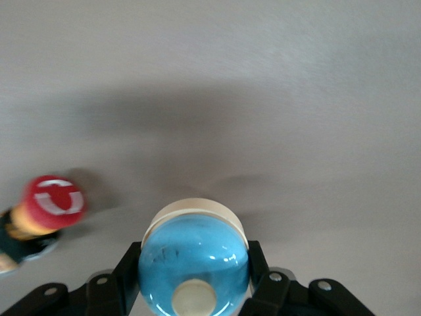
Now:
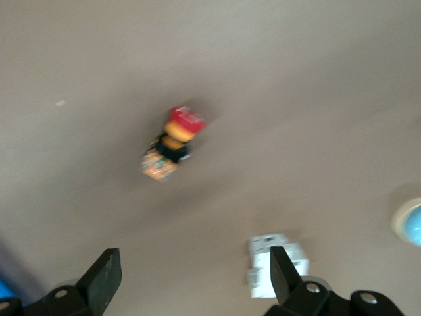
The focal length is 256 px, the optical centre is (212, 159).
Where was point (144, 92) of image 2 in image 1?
[13, 137]
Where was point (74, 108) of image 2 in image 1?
out of view
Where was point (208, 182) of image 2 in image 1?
hidden
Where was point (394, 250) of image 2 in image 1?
out of view
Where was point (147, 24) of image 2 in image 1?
[37, 42]
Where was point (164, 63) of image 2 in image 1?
[52, 107]
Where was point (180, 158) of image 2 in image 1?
[29, 256]
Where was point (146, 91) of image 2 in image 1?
[16, 136]
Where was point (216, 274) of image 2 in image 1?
out of view
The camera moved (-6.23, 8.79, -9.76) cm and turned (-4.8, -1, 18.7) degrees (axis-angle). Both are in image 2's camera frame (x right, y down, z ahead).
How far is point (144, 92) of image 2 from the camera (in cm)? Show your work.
In image 1: (13, 137)
Lens distortion: small
Corrected for the turn = (13, 137) rotated by (4.8, 1, -18.7) degrees = (20, 180)
Disparity in x = 20 - 144 = -124 px
Pixels from centre = 20 - 212 = -192 px
Depth = (focal length × move right - pixels from centre × move ahead) / disparity = (256 × (-6.23) - (-192) × (-9.76)) / (-124) = (-1594.88 - 1873.92) / (-124) = -3468.8 / (-124) = 28.0 cm
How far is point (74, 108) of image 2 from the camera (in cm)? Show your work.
In image 1: out of view, so can't triangulate
Depth by eye ≈ 27.7 cm
